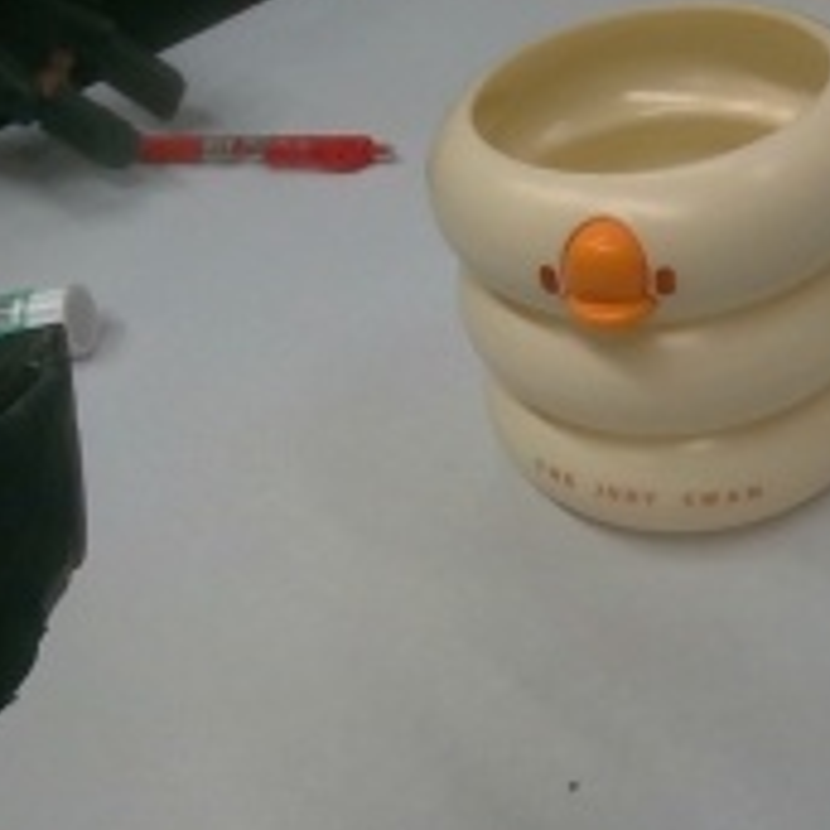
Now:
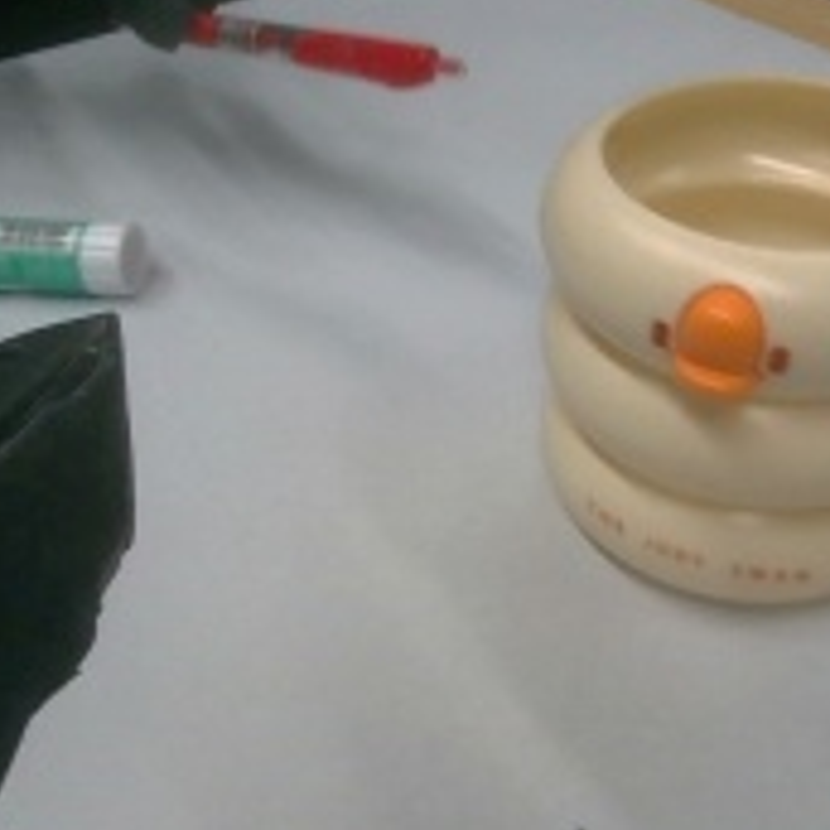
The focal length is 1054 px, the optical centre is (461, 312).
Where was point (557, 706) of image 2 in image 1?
[538, 669]
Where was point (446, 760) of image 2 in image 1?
[435, 742]
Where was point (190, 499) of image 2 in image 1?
[161, 538]
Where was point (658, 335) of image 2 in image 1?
[547, 281]
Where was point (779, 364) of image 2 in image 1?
[667, 283]
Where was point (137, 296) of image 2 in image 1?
[91, 354]
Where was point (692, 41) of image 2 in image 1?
out of view
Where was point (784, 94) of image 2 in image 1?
[654, 23]
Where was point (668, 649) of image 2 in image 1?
[642, 592]
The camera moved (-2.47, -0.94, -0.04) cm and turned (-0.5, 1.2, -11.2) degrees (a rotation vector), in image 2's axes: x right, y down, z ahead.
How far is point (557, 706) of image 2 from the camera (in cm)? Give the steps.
Same point in image 1: (538, 669)
Lens distortion: small
Corrected for the turn = (538, 669) rotated by (0.5, -1.2, 11.2) degrees = (446, 665)
Shift in x = 446 − 557 = -111 px
Pixels from centre = 446 − 461 = -15 px
Depth = (focal length × move right − pixels from centre × move ahead) ÷ shift = (1054 × (-2.47) − (-15) × (-0.04)) ÷ (-111) = (-2603.38 − 0.6) ÷ (-111) = -2603.98 ÷ (-111) = 23.5 cm
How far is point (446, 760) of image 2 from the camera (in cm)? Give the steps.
Same point in image 1: (435, 742)
Lens distortion: small
Corrected for the turn = (435, 742) rotated by (0.5, -1.2, 11.2) degrees = (331, 717)
Shift in x = 331 − 446 = -115 px
Pixels from centre = 331 − 461 = -130 px
Depth = (focal length × move right − pixels from centre × move ahead) ÷ shift = (1054 × (-2.47) − (-130) × (-0.04)) ÷ (-115) = (-2603.38 − 5.2) ÷ (-115) = -2608.58 ÷ (-115) = 22.7 cm
